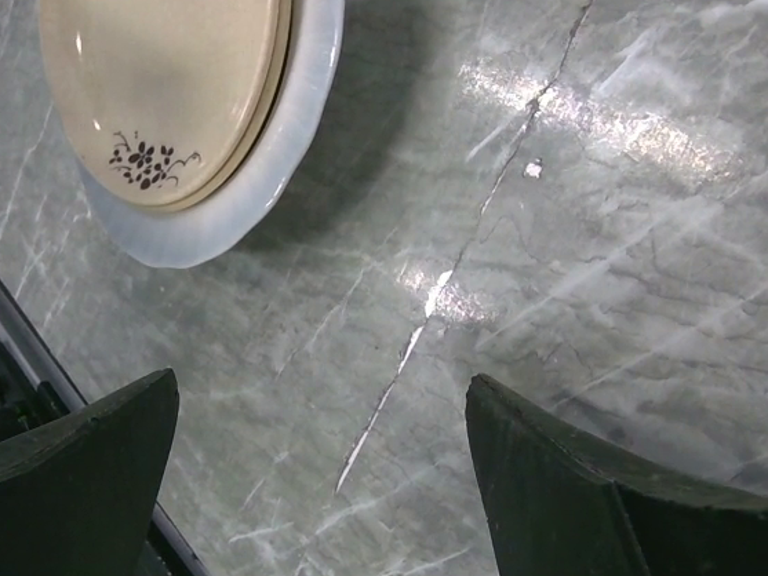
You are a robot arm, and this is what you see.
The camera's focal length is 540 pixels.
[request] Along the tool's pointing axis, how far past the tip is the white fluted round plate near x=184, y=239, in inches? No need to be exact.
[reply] 3 inches
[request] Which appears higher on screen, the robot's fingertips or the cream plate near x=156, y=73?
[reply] the cream plate near x=156, y=73
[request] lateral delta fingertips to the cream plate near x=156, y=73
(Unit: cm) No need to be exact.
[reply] 7 centimetres to the left
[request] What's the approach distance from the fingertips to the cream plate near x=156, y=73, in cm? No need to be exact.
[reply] 15 centimetres
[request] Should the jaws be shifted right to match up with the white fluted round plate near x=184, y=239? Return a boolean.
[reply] false
